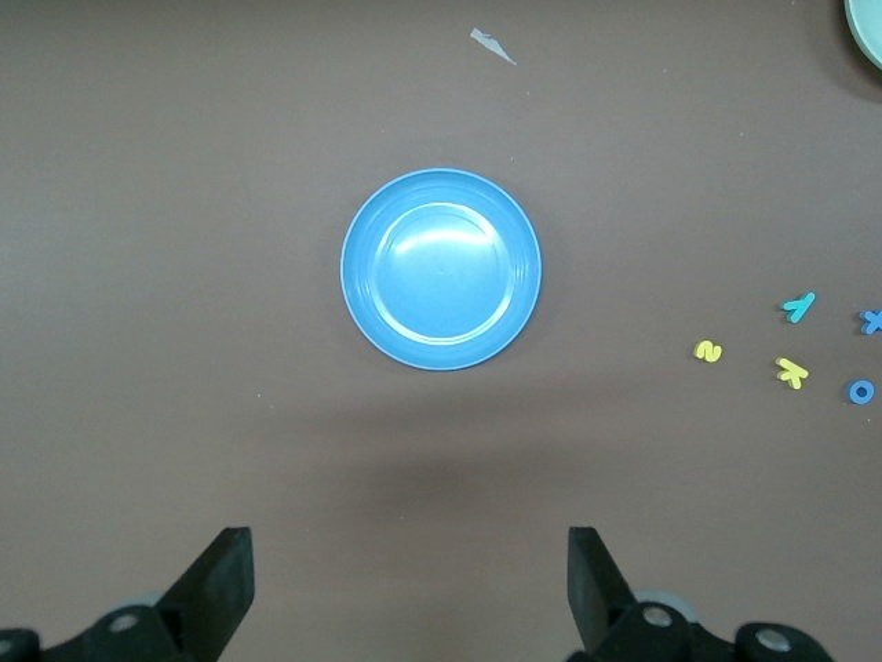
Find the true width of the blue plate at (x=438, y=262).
19.6 centimetres
